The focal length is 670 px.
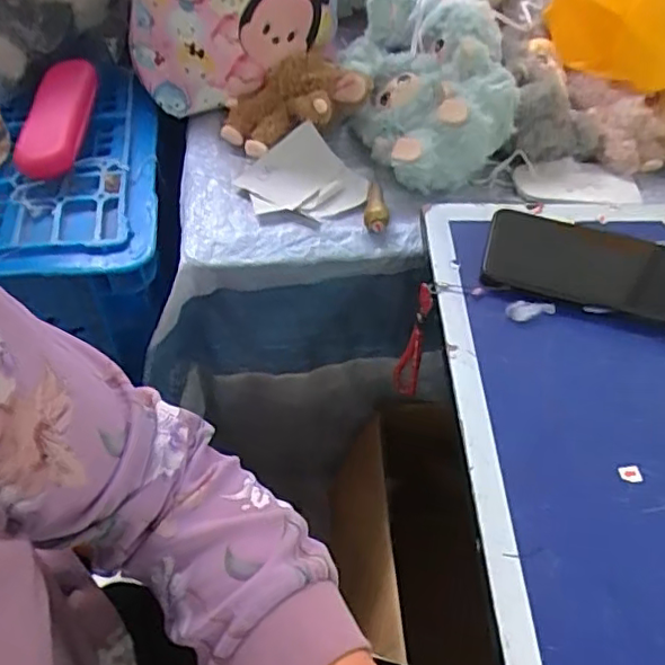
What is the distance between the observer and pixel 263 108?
0.594 meters

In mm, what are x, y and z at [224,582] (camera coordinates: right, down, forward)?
(-54, 126, 337)

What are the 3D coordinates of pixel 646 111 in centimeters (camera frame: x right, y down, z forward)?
(28.9, -20.4, 61.2)

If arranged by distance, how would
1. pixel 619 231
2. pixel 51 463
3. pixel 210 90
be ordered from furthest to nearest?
pixel 210 90
pixel 619 231
pixel 51 463

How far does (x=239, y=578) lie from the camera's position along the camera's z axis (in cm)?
33.5

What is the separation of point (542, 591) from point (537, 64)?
0.462 metres

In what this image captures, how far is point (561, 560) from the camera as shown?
384mm

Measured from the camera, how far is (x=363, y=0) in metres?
0.697

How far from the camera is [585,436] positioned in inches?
16.97

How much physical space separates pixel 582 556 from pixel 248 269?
324 millimetres

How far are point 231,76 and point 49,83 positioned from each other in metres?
0.164

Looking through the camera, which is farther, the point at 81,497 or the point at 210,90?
the point at 210,90

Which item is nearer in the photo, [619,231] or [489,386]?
[489,386]

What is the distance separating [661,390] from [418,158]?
264 mm

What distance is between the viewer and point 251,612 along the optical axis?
319 millimetres

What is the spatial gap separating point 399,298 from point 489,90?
7.51 inches

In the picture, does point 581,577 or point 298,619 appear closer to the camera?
point 298,619

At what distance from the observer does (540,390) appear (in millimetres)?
453

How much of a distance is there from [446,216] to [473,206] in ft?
0.085

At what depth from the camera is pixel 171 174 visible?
62.2cm

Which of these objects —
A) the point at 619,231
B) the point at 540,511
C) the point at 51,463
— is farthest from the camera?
the point at 619,231

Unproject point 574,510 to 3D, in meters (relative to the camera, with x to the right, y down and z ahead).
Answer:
(0.146, 0.107, 0.401)

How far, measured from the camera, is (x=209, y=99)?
24.30 inches
